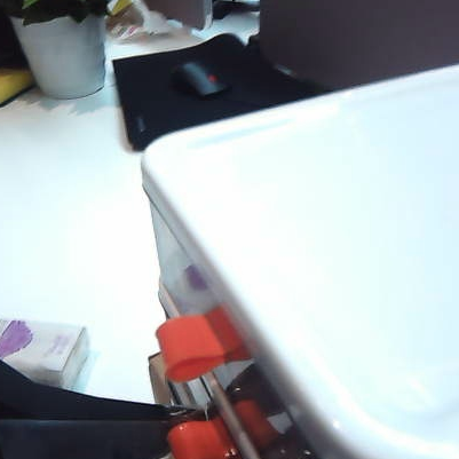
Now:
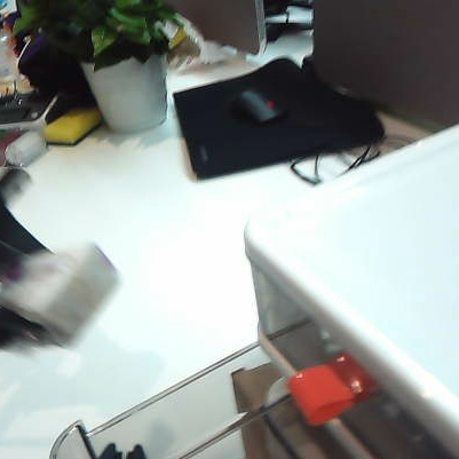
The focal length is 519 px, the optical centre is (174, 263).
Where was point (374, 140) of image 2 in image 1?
hidden
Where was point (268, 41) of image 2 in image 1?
[214, 18]
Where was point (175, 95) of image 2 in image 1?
[115, 62]
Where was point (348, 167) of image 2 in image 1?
hidden
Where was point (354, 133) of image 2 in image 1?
hidden
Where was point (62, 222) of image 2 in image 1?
out of view
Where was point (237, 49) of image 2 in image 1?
[182, 23]
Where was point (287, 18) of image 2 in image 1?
out of view
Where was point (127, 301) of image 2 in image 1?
[45, 275]
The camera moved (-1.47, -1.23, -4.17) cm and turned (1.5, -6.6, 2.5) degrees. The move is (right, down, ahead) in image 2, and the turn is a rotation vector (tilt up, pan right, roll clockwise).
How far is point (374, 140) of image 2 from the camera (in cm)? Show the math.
In image 1: hidden, so can't triangulate
Depth ≈ 73.9 cm
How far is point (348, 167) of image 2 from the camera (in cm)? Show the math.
In image 1: hidden, so can't triangulate
Depth ≈ 70.8 cm
